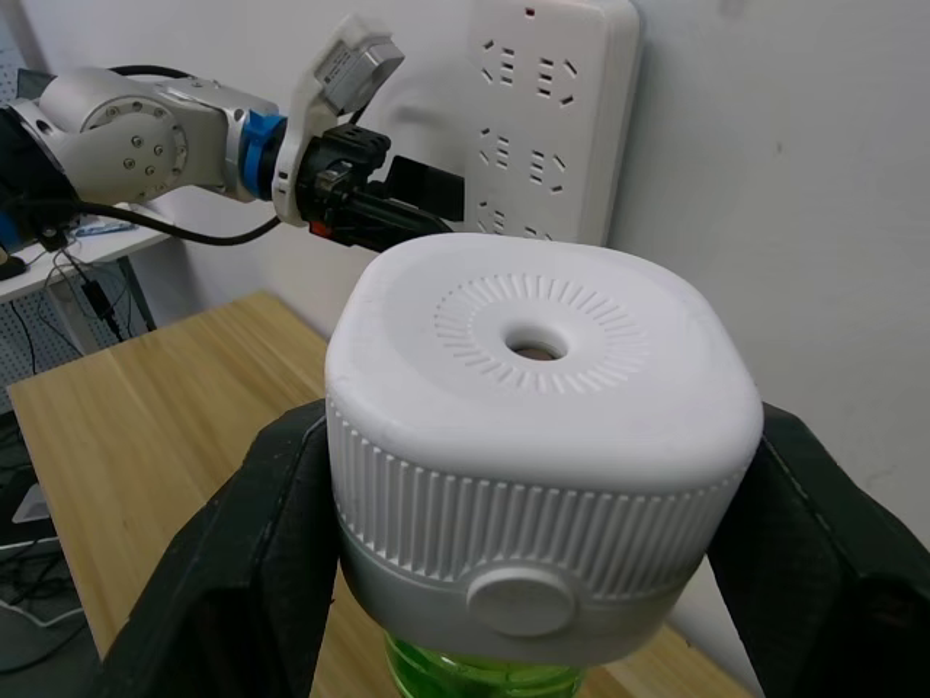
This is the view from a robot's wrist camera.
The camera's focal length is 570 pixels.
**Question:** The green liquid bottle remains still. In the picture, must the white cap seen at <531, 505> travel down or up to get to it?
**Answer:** down

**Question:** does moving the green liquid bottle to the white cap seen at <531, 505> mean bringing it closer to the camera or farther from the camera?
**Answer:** closer

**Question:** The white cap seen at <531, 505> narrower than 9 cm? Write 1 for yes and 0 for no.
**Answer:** 1

